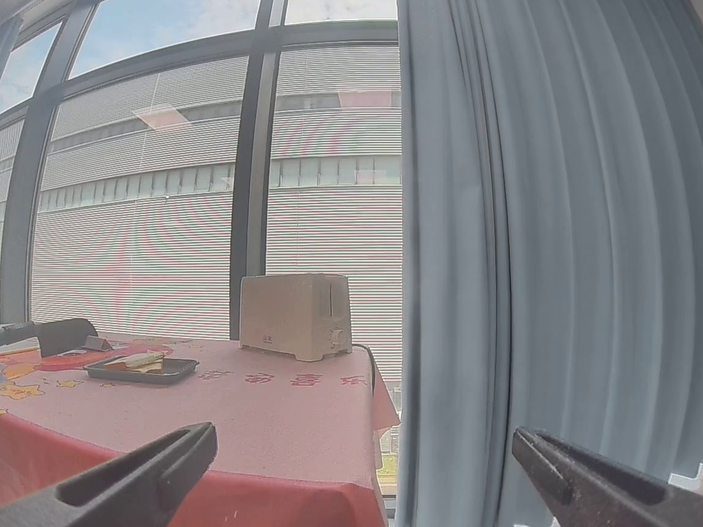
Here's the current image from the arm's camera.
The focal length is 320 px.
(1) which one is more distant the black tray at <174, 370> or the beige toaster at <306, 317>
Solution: The beige toaster
